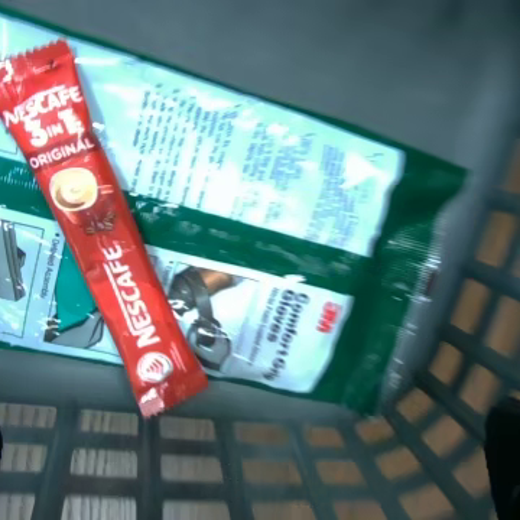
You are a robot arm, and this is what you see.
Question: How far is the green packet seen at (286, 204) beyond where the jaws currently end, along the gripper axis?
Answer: 12.5 centimetres

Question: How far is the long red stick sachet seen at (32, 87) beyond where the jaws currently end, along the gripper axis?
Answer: 10.9 centimetres

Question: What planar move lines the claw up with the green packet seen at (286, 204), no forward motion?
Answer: 1.9 centimetres right; 0.4 centimetres up

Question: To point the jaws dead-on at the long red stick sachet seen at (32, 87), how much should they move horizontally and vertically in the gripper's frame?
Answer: 7.7 centimetres left; 5.4 centimetres up

